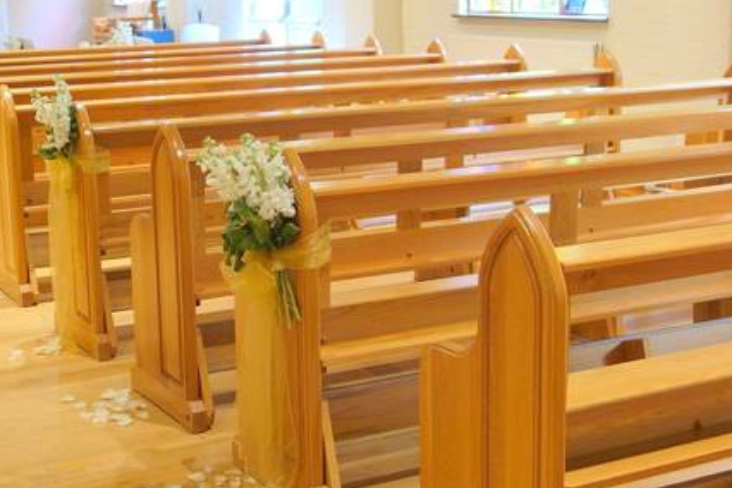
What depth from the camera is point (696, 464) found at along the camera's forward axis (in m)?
2.48

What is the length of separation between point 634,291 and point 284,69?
149 inches

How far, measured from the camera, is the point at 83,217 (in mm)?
4796

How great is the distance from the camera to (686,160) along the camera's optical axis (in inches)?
134

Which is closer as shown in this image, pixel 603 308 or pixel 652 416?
pixel 652 416

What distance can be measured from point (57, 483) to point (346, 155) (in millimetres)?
1251

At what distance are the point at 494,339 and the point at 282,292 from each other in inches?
35.0

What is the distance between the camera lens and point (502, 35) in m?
10.3

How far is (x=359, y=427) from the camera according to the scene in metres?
3.57

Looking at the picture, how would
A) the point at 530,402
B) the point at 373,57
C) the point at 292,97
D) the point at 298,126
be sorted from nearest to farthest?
the point at 530,402 < the point at 298,126 < the point at 292,97 < the point at 373,57

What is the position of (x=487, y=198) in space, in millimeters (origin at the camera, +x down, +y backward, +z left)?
(-120, -3347, -318)

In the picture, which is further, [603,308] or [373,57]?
[373,57]

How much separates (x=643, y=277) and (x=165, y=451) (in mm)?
1780

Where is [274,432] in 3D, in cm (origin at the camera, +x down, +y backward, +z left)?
(49, -330, 24)

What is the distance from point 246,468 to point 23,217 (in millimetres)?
2578

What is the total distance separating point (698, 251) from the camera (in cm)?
253

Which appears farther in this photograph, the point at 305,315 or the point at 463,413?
the point at 305,315

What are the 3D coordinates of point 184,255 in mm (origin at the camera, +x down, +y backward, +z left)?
(34, -3852, 554)

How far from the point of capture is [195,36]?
13868mm

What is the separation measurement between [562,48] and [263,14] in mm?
5178

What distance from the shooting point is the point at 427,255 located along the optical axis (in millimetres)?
3671

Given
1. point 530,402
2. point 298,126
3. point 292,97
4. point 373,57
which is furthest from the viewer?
point 373,57

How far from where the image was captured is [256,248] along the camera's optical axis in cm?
322
